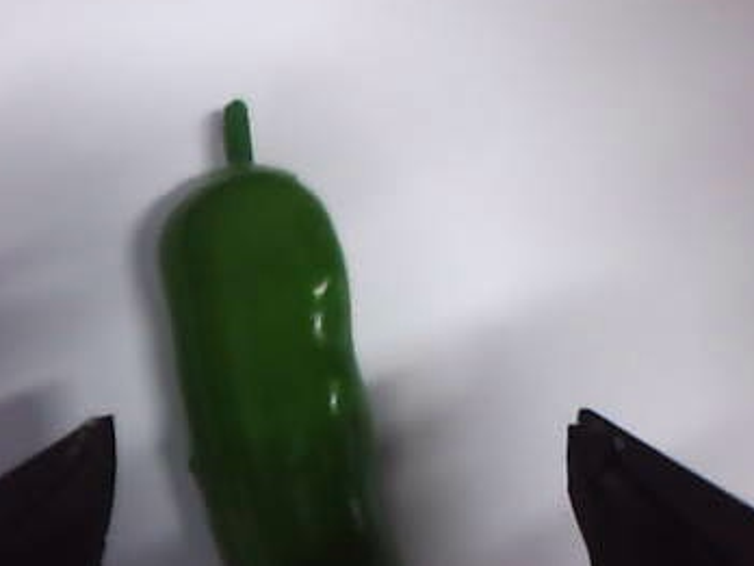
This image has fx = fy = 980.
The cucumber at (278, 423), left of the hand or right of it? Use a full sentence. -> To line up with the cucumber at (278, 423), the gripper must shift left.
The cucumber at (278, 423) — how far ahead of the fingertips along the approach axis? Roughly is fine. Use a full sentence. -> The fingertips would come level with the cucumber at (278, 423) after a forward move of 0.03 meters.
